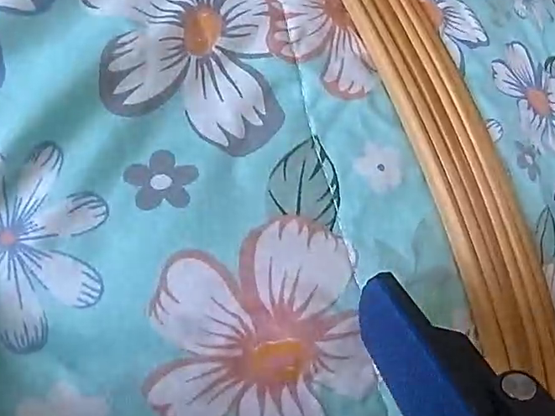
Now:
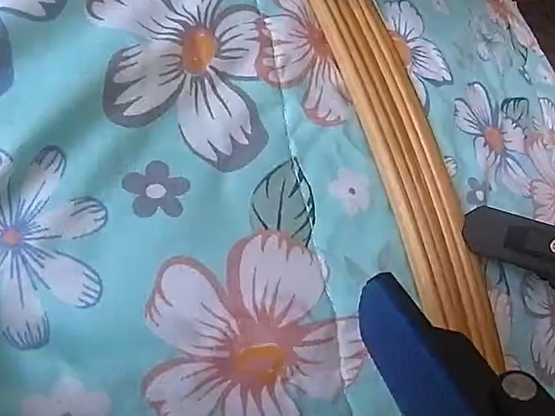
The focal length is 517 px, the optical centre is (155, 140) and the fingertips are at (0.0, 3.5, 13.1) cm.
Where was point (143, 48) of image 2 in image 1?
[139, 33]
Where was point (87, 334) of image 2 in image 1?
[87, 335]
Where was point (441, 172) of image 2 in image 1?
[482, 139]
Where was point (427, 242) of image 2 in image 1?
[468, 218]
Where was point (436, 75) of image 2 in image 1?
[470, 36]
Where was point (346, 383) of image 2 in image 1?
[379, 379]
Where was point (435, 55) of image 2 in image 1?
[467, 15]
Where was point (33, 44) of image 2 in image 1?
[24, 40]
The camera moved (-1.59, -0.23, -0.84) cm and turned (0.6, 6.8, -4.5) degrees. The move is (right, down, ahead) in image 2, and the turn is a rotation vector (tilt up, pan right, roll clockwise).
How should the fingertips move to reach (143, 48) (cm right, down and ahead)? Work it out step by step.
Match in image 1: (139, 33)
Lens distortion: small
With the camera's turn undone = (139, 33) rotated by (-0.6, -6.8, 4.5) degrees = (86, 34)
Disparity in x = 86 - 143 = -57 px
Pixels from centre = 86 - 155 = -69 px
Depth = (focal length · move right - pixels from centre · move ahead) / disparity = (517 · (-1.59) - (-69) · (-0.84)) / (-57) = (-822.03 - 57.96) / (-57) = -879.99 / (-57) = 15.4 cm
Right of the camera = (x - centre x) · depth / focal length = (143 - 155) · 15.4 / 517 = -0.4 cm
Down from the camera = (y - centre y) · depth / focal length = (48 - 140) · 15.4 / 517 = -2.7 cm
From the fingertips = (right, down, depth) - fingertips = (-0.4, -2.7, 15.4) - (0.0, 3.5, 13.1) = (-0.4, -6.2, 2.3) cm
Between the fingers? no
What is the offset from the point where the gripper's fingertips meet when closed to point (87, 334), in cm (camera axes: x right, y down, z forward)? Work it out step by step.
Match in image 1: (87, 335)
Lens distortion: significant, but it mostly cancels in the depth
With the camera's turn undone = (87, 335) rotated by (-0.6, -6.8, 4.5) degrees = (7, 338)
Disparity in x = 7 - 87 = -80 px
Pixels from centre = 7 - 155 = -148 px
Depth = (focal length · move right - pixels from centre · move ahead) / disparity = (517 · (-1.59) - (-148) · (-0.84)) / (-80) = (-822.03 - 124.32) / (-80) = -946.35 / (-80) = 11.8 cm
Right of the camera ≈ -1.6 cm
Down from the camera ≈ 4.7 cm
From the fingertips = (right, down, depth) - fingertips = (-1.6, 4.7, 11.8) - (0.0, 3.5, 13.1) = (-1.6, 1.2, -1.3) cm
Between the fingers? yes
